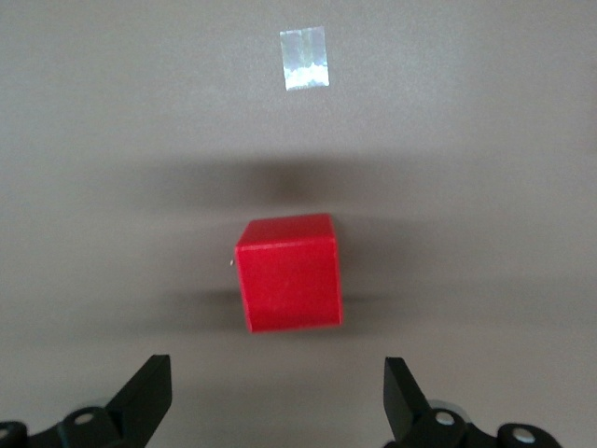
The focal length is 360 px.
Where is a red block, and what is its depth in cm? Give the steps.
Pixel: (286, 256)
Opposite edges: (239, 277), (337, 268)
Apparent span = √((337 − 239)² + (277 − 268)²) = 98 px
True span ≈ 4.9 cm
Distance = focal length × true span / apparent span = 360 × 4.9 / 98 = 18.0 cm
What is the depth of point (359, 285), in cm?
23.4
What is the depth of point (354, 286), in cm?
23.4
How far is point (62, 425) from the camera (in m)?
0.102
